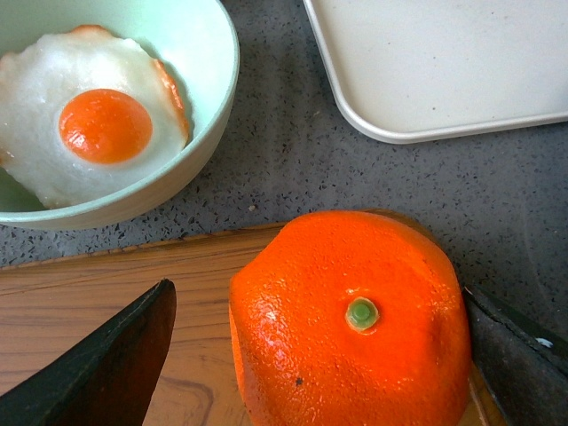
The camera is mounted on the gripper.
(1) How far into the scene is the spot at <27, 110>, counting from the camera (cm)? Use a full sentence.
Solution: From where the picture was taken, the spot at <27, 110> is about 15.1 cm away.
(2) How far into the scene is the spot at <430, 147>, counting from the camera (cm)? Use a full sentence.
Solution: From where the picture was taken, the spot at <430, 147> is about 19.0 cm away.
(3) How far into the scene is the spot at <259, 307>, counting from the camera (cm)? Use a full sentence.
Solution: From where the picture was taken, the spot at <259, 307> is about 9.2 cm away.
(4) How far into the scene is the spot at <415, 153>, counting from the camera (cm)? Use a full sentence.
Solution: From where the picture was taken, the spot at <415, 153> is about 18.8 cm away.
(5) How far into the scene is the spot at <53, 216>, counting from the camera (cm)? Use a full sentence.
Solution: From where the picture was taken, the spot at <53, 216> is about 10.2 cm away.
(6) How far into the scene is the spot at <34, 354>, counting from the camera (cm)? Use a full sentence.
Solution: From where the picture was taken, the spot at <34, 354> is about 13.0 cm away.
